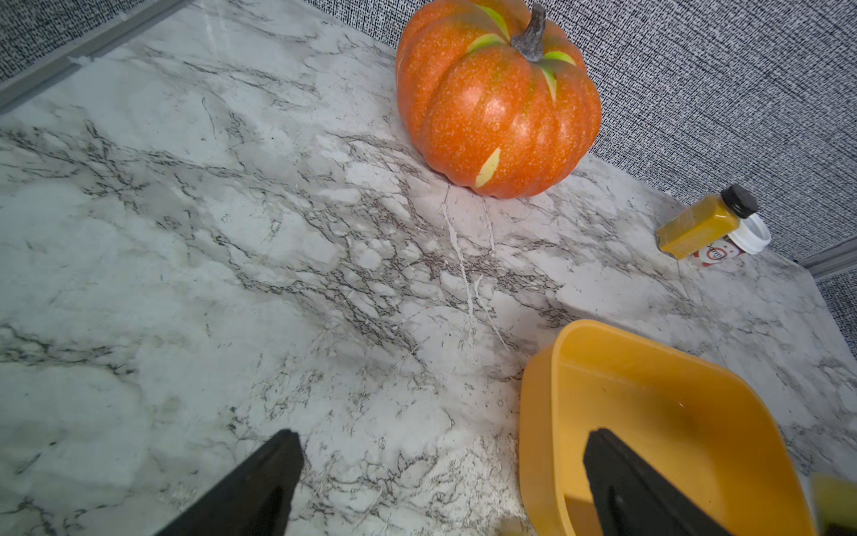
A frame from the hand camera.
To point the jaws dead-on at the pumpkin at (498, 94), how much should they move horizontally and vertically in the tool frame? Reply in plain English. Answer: The gripper should go 5 cm right and 10 cm up.
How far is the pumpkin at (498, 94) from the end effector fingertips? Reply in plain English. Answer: Distance is 25 cm.
